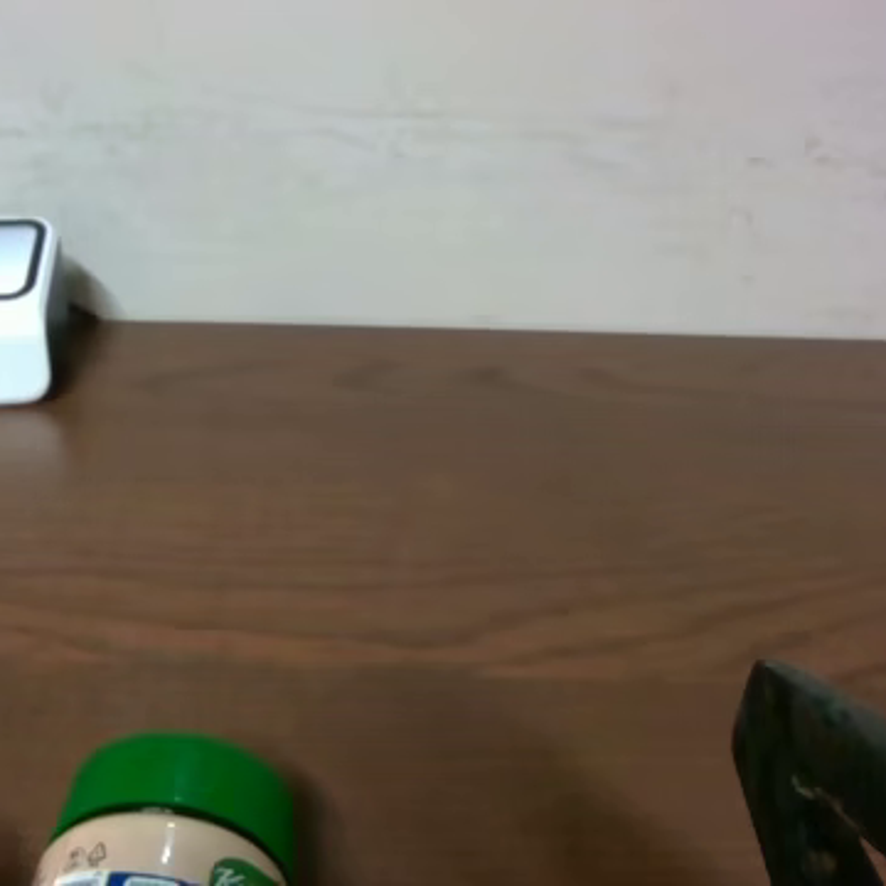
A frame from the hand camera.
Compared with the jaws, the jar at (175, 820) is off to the left.
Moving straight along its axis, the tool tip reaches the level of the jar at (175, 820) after 65 mm.
